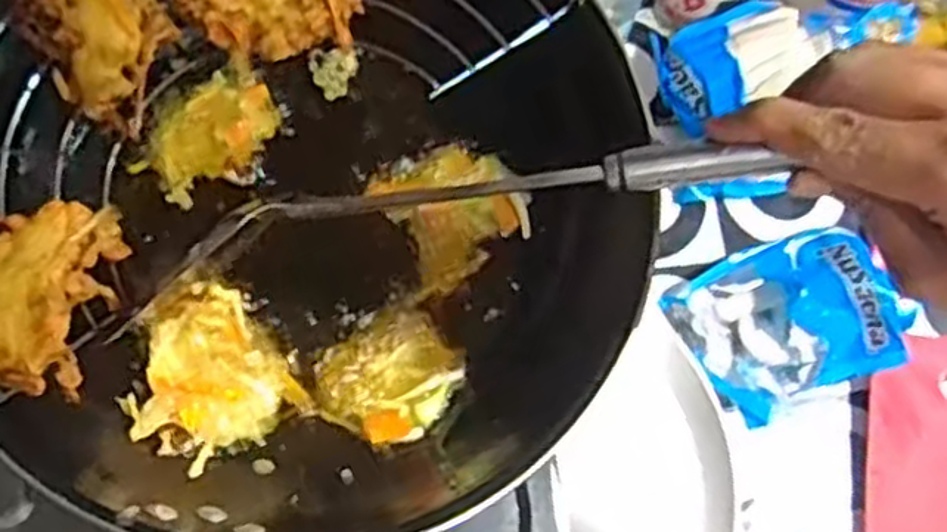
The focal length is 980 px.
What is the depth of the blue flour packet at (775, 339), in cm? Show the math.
Edge pixels: (695, 362), (889, 277)
Physical span ≈ 13.5 cm
Apparent span = √((889 − 695)² + (362 − 277)²) = 212 px
Depth = focal length × physical span ÷ apparent span = 980 × 13.5 ÷ 212 = 62.4 cm
